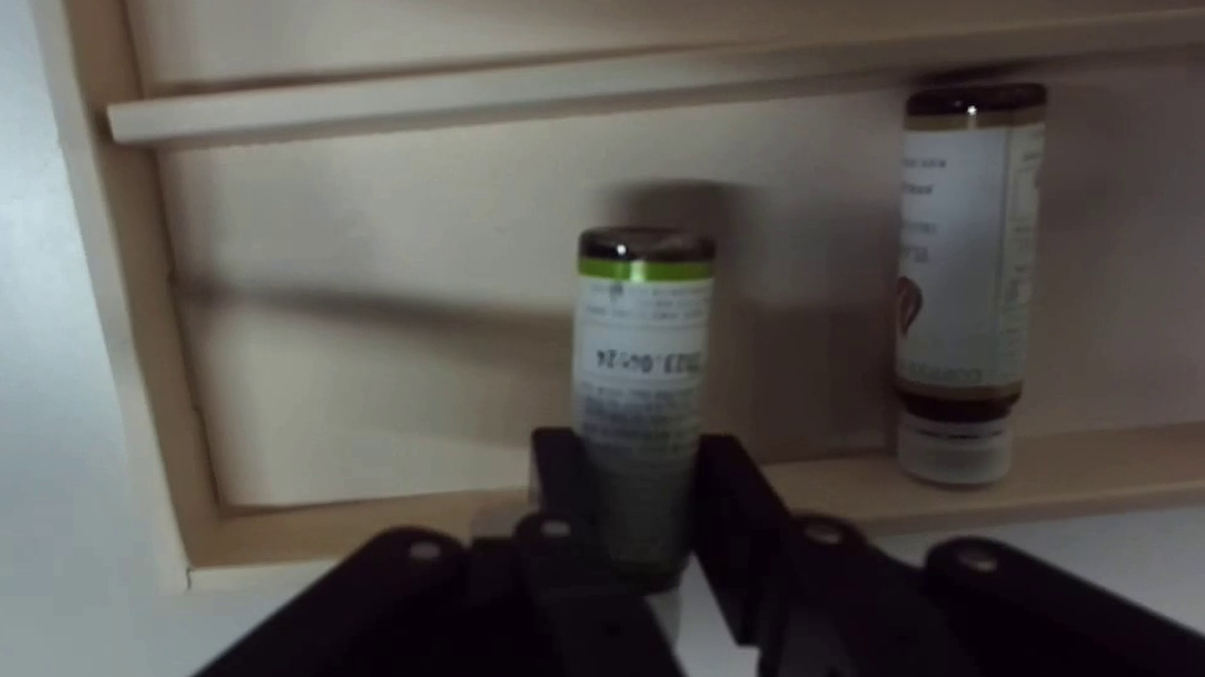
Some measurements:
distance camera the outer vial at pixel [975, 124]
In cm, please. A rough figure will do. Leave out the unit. 17
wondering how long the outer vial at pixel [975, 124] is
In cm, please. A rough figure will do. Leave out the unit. 8
